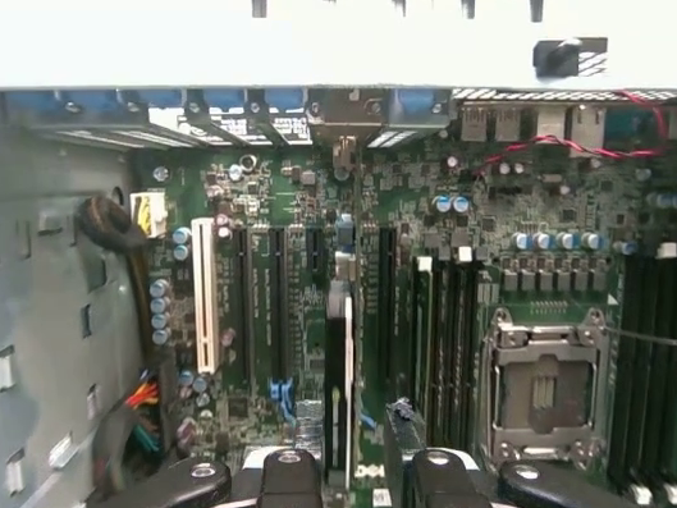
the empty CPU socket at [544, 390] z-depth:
30 centimeters.
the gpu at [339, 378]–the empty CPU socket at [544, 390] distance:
16 centimeters.
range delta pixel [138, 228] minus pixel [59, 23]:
12 centimeters.
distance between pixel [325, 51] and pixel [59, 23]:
7 centimeters.
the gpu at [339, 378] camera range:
21 centimeters.
